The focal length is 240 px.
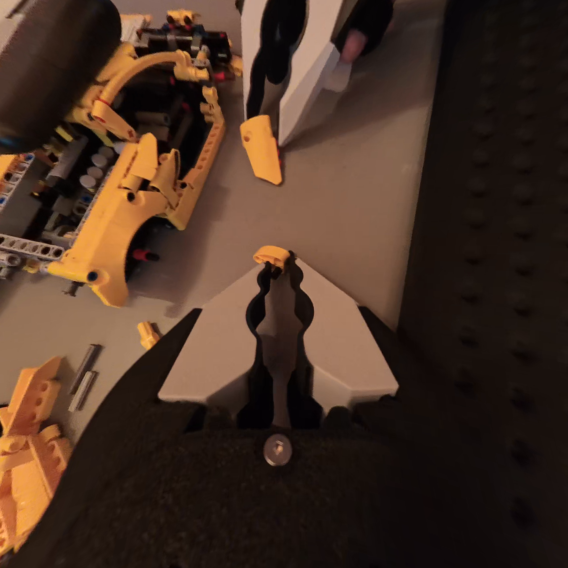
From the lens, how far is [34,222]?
0.159 m

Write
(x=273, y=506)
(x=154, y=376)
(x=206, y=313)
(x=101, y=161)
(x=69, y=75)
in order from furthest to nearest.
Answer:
(x=101, y=161), (x=69, y=75), (x=206, y=313), (x=154, y=376), (x=273, y=506)

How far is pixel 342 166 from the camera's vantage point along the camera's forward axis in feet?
0.585

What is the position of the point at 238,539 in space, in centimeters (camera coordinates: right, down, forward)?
(-0.7, 4.2, 3.9)

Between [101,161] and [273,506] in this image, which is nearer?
[273,506]

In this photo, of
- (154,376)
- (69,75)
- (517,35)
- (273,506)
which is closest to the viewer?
(273,506)

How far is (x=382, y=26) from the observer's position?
16.0 centimetres

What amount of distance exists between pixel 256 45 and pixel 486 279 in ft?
0.669

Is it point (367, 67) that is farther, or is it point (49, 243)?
point (367, 67)

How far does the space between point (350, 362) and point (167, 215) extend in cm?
14.7

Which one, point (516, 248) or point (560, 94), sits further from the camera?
point (560, 94)

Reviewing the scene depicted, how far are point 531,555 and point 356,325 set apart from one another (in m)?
0.058

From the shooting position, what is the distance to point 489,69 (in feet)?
0.541

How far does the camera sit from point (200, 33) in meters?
0.205

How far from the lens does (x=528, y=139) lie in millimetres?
145

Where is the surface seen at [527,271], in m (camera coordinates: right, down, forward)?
(0.125, -0.006, 0.123)

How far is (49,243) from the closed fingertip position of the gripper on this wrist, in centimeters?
16.3

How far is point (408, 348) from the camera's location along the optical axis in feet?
0.409

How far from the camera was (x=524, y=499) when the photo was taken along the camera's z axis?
97 mm

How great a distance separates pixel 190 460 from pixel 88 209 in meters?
0.148

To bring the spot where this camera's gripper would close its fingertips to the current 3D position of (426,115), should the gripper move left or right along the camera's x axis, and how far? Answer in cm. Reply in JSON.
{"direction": "right", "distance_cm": 11.0}

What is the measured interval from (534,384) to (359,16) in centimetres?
22.2

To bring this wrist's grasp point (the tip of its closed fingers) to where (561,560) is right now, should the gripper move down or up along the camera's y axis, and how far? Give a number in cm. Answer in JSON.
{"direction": "down", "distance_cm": 11.9}

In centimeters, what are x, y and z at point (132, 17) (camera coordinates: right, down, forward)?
(-16.6, -29.1, 26.0)

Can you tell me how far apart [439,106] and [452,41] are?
0.065 metres

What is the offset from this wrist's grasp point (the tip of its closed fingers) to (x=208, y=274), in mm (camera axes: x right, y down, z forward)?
(-52, 8, 11)

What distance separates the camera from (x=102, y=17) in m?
0.127
